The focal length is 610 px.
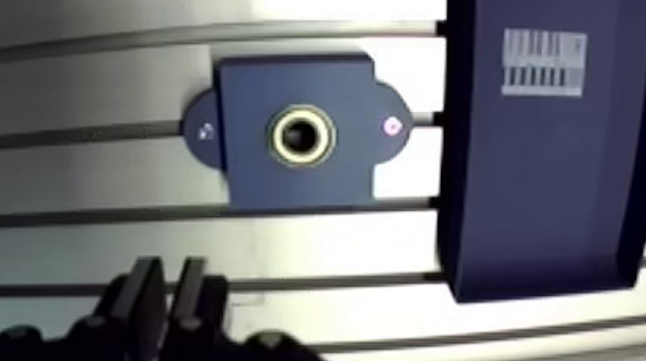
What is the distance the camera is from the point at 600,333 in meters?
0.40

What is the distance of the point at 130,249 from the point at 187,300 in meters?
0.21

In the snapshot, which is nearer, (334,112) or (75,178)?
(334,112)

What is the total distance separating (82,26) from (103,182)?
0.291ft

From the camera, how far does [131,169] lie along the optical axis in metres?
0.32

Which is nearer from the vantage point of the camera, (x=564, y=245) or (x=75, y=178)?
(x=75, y=178)

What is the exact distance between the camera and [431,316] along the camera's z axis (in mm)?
375

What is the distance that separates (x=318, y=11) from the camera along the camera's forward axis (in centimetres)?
29.9

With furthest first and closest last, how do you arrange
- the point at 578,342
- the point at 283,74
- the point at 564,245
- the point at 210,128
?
the point at 578,342
the point at 564,245
the point at 210,128
the point at 283,74

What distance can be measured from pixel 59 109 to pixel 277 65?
0.405ft

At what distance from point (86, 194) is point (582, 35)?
29.2 cm

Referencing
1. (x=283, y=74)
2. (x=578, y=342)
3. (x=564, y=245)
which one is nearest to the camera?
(x=283, y=74)

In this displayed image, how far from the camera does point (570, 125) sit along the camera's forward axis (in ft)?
1.07

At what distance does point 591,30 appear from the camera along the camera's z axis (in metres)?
0.31

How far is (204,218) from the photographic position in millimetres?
338

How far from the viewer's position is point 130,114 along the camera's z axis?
0.31 meters

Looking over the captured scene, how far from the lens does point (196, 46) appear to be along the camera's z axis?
301 millimetres

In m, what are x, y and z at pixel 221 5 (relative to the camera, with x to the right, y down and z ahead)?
(-0.050, -0.089, 0.294)

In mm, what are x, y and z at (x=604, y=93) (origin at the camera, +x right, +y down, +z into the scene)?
(162, -52, 320)

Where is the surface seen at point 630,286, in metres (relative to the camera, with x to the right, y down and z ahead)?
(0.196, 0.063, 0.344)

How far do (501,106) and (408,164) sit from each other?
0.06 m

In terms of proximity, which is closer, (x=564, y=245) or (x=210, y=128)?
(x=210, y=128)
